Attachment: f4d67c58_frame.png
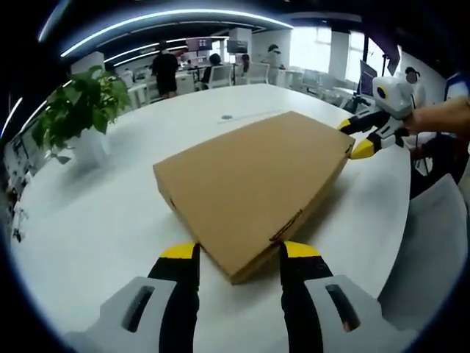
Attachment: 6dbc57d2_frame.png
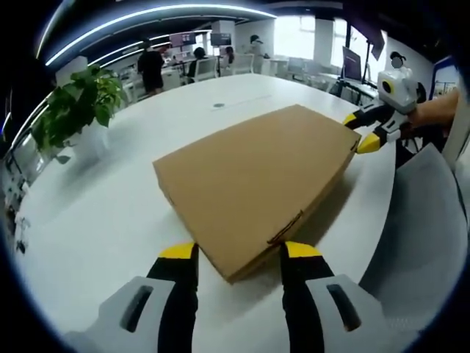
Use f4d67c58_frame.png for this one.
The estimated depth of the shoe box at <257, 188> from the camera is 13.5 cm.
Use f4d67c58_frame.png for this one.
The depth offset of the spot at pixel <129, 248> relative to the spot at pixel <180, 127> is -29.0 cm.
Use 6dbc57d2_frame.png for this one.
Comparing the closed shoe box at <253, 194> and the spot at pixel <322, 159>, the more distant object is the spot at pixel <322, 159>.
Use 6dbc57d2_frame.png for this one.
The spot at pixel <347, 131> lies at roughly 21.7 cm from the camera.
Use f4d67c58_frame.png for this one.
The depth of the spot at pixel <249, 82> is 269.8 cm.
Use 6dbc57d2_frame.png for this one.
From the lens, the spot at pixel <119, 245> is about 17.5 cm away.
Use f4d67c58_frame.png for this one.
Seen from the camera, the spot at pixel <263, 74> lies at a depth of 270.9 cm.
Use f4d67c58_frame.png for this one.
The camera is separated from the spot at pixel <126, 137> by 44.6 cm.
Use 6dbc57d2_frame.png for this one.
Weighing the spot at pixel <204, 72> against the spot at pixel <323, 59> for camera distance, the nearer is the spot at pixel <204, 72>.
